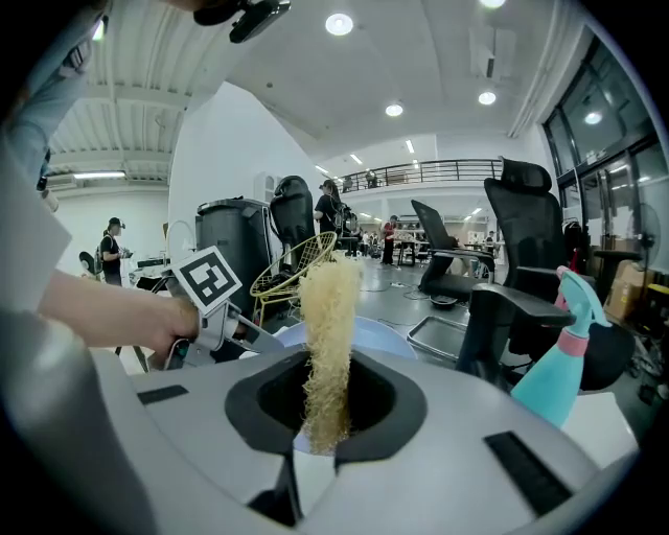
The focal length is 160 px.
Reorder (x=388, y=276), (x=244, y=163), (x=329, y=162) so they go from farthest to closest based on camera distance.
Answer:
(x=329, y=162), (x=388, y=276), (x=244, y=163)

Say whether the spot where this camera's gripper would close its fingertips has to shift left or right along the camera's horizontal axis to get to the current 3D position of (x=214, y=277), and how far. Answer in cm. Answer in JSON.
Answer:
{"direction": "left", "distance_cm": 13.4}

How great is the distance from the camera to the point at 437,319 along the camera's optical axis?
1225 millimetres

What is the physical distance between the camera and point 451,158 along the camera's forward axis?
13.132 feet

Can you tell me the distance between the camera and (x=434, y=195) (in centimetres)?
457.6

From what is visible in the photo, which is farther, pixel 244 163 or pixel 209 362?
pixel 244 163

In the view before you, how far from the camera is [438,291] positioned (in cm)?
81.2

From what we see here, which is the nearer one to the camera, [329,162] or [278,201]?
[278,201]

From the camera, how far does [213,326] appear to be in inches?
5.70

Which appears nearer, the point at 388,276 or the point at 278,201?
the point at 278,201

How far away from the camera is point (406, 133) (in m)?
4.433

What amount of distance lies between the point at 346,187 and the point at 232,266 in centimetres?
656.0

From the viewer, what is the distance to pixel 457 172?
392.6cm

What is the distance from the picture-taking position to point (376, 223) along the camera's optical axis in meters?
6.204

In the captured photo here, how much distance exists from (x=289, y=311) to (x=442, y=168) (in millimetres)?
6271

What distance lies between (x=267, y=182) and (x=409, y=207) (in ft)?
16.204

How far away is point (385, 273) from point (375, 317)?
2077 mm

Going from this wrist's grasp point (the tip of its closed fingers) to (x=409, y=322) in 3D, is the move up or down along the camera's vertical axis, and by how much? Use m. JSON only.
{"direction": "down", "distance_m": 0.455}

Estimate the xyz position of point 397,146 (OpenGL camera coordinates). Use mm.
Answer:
(2430, 4496, -4906)

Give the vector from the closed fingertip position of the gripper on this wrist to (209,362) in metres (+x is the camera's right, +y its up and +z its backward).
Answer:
(-0.143, -0.064, -0.036)

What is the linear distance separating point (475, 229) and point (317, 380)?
20.861ft

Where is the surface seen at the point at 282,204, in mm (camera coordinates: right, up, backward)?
(-387, 463, -1123)

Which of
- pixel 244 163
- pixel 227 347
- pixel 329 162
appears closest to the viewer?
pixel 227 347

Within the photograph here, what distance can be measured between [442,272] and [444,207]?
5.136m

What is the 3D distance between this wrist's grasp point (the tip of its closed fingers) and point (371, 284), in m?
2.490

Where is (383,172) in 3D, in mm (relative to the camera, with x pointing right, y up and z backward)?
(1990, 3720, -5666)

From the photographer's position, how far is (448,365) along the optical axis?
712mm
